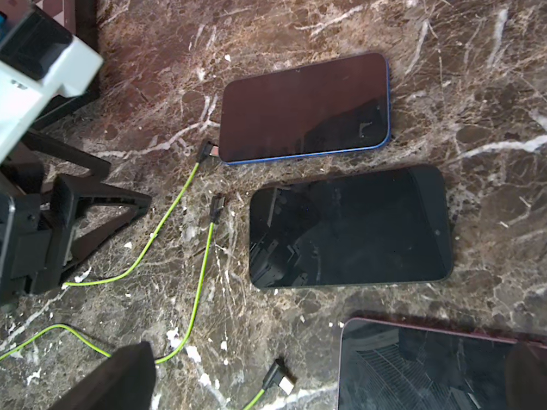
Q1. Work out how far left or right the black phone at x=423, y=398 is from the claw. In cm, please.
A1. 5.7 cm to the right

Q2. In the gripper frame, how far must I translate up or down so I'm aligned with the black phone at x=423, y=398 (cm)?
A2. 13.0 cm down

